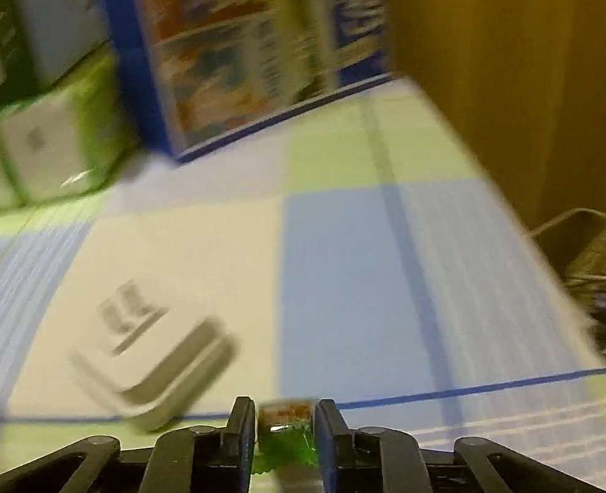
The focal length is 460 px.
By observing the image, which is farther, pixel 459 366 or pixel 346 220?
pixel 346 220

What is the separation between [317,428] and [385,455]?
4.0 centimetres

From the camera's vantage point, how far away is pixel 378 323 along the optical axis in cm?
23.0

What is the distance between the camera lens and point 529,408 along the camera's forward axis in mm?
181

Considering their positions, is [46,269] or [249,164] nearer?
[46,269]

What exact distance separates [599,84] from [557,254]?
0.311m

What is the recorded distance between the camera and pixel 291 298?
24.8 centimetres

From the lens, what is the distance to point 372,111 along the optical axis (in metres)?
0.441

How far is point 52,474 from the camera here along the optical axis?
0.227 ft

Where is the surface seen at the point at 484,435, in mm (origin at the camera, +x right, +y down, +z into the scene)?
(78, 78, 174)

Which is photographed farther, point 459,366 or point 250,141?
point 250,141

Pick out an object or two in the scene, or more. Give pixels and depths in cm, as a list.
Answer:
- bag [261, 25]: 37.4 cm
- charger [155, 360]: 18.6 cm
- small green-wrapped candy [286, 431]: 13.1 cm

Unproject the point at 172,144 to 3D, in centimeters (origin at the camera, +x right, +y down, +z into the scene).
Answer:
(-10.7, -8.7, 37.2)

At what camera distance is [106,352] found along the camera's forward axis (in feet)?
0.622

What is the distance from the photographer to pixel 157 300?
0.693 ft

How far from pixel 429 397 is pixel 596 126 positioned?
658mm

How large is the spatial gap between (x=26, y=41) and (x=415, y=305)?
13.14 inches

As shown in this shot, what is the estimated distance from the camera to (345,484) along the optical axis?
3.46 inches
